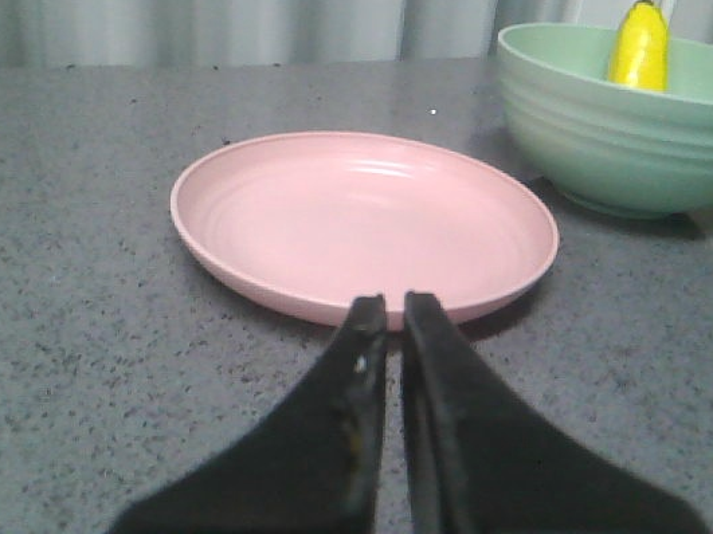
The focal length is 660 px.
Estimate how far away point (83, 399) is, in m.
0.246
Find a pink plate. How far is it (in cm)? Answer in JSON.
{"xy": [310, 222], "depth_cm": 38.0}
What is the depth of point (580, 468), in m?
0.061
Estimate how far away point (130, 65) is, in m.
0.623
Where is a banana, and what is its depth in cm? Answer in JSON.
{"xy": [639, 57], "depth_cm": 47.6}
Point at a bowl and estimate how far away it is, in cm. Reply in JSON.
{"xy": [627, 152], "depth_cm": 35.8}
